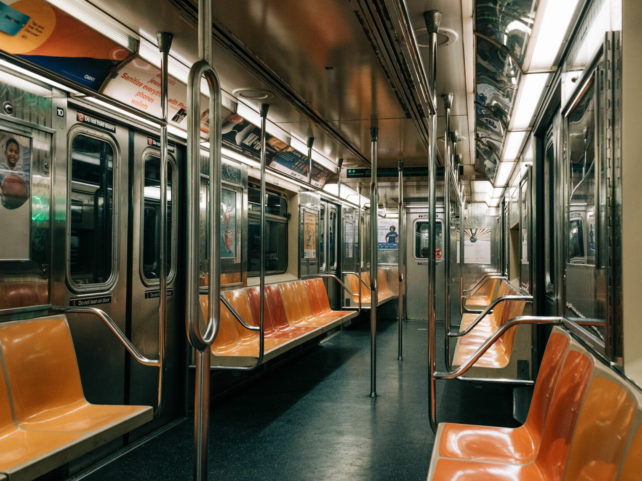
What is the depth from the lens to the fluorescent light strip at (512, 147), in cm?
491.4
